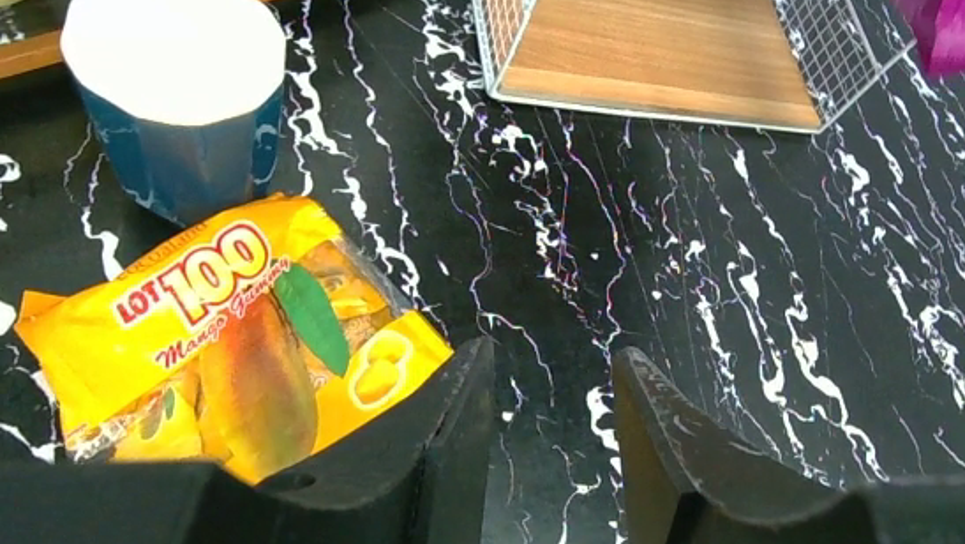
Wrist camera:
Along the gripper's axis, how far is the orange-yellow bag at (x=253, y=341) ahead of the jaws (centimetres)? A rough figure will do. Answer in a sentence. The forward distance from the fingertips along the approach axis to the orange-yellow bag at (x=253, y=341) is 9 centimetres.
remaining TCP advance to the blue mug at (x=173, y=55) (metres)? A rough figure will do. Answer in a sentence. The gripper's remaining advance to be level with the blue mug at (x=173, y=55) is 0.17 metres.
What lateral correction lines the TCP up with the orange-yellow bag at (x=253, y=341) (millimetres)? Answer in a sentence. To be in line with the orange-yellow bag at (x=253, y=341), the fingertips should slide 134 millimetres left.
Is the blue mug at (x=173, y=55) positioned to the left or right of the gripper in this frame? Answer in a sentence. In the photo, the blue mug at (x=173, y=55) is found to the left of the gripper.
